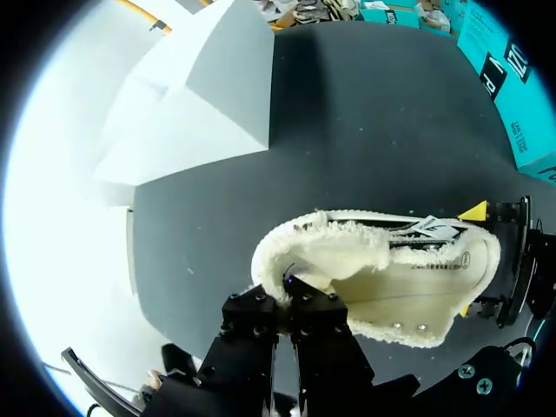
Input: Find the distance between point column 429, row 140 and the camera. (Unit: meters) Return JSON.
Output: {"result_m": 0.152}
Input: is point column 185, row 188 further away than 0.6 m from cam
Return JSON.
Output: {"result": false}
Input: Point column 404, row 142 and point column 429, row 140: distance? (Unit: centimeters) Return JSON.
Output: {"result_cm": 3.7}
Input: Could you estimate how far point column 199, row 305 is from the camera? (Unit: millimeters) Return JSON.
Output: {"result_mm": 253}
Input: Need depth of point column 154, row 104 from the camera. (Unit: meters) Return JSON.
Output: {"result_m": 0.099}
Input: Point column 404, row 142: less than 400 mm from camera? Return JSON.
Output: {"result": true}
